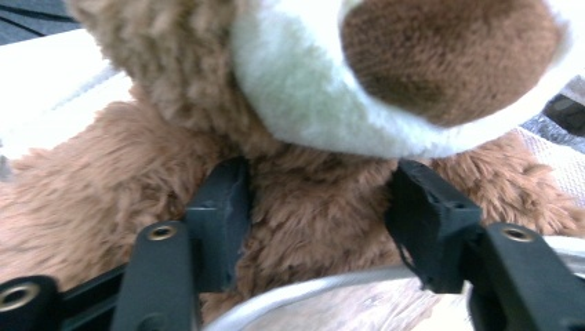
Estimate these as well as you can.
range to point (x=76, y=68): 0.294 m.
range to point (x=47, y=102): 0.271 m.
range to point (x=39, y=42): 0.299 m.
